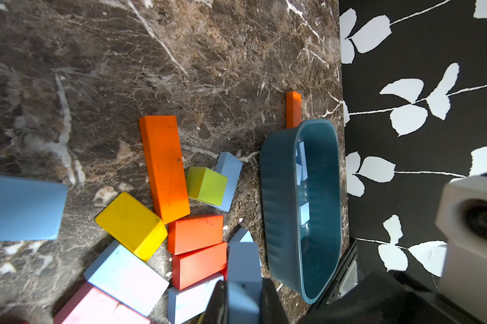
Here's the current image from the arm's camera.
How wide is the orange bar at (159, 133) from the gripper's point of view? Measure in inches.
Probably around 1.2 in.
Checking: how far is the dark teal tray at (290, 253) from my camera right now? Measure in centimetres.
26.9 cm.
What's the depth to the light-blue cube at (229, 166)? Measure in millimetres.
Depth: 234 mm.
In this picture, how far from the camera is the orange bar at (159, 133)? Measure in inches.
The depth is 6.8 in.
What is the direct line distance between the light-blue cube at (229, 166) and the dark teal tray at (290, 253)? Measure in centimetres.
roughly 13.8 cm
